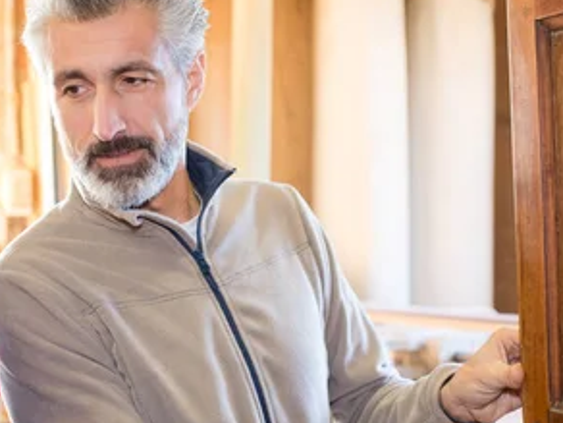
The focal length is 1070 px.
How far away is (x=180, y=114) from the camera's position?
5.07 ft

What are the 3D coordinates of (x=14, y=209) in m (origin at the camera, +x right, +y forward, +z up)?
(-0.71, 2.82, 0.01)

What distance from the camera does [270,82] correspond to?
9.74 ft

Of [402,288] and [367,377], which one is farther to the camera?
[402,288]

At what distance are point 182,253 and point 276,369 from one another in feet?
0.68

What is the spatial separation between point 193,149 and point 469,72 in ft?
5.54

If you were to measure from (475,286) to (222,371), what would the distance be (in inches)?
72.8

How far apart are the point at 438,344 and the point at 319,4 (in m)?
1.04

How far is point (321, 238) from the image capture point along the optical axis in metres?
1.67

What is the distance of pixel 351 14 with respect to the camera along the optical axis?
2961 mm

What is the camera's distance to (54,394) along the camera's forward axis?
52.4 inches

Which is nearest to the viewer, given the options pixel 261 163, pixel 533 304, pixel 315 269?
pixel 533 304

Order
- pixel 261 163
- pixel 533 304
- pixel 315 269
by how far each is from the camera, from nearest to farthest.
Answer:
pixel 533 304 < pixel 315 269 < pixel 261 163

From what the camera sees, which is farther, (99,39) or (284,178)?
(284,178)

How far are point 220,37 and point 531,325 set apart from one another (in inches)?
77.5

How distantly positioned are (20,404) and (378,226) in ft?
5.57

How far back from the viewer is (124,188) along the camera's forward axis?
4.80 feet

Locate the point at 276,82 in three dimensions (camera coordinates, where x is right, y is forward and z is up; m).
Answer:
(-0.01, 3.15, 0.38)

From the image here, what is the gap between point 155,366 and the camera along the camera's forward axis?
1.38 metres

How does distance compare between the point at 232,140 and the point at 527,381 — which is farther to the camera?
the point at 232,140

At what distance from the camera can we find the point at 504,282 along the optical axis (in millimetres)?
3389

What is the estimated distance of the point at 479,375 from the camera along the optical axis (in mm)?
1467

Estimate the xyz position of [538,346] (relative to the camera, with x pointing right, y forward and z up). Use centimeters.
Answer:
(30, 128, -16)
